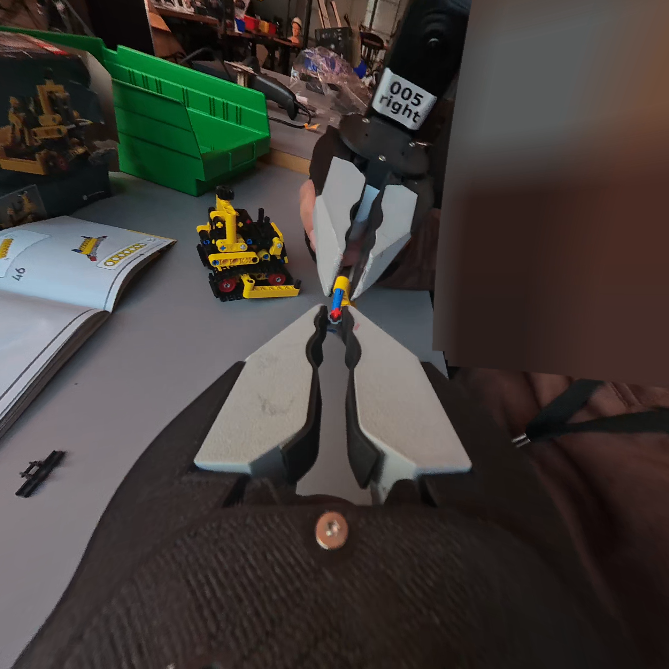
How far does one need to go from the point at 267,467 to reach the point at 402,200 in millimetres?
185

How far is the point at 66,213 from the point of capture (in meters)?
0.278

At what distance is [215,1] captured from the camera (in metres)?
2.712

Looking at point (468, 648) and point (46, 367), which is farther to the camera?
point (46, 367)

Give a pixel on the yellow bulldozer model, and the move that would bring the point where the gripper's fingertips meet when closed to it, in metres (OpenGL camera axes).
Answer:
(246, 255), offset (-0.074, 0.052, -0.084)

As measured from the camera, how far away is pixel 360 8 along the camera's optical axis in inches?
183.66

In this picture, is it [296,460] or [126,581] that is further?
[296,460]

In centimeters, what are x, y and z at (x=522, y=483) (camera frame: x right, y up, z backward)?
(4.1, -3.2, -6.1)

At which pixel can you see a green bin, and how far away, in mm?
[188,130], 309 mm

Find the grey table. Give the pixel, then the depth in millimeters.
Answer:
[145, 354], 196 millimeters

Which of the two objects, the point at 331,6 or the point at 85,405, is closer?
the point at 85,405

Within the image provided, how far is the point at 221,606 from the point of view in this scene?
0.042 meters

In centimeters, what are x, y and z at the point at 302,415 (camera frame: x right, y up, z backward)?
(-0.9, -2.2, -7.6)

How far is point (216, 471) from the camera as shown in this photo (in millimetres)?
64

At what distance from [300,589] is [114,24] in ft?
12.303

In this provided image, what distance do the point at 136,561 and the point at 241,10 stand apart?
16.047 feet

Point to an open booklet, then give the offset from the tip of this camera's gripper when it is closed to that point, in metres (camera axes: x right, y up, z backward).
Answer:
(72, 275), offset (-0.197, 0.030, -0.059)

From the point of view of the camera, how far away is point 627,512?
164 mm

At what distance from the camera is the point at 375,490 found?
0.544 ft

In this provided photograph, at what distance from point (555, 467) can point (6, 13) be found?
5.896m

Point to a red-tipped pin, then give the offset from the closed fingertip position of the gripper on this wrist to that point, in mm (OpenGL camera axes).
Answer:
[335,314], offset (1, -5, 11)

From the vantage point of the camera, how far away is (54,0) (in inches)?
79.32
